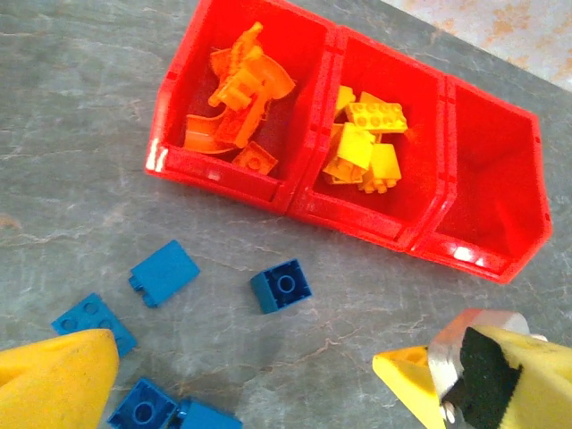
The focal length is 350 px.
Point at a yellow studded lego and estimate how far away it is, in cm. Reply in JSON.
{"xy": [349, 164], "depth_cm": 31.3}
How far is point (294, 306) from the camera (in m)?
0.307
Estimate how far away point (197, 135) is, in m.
0.311
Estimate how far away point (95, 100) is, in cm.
31.1
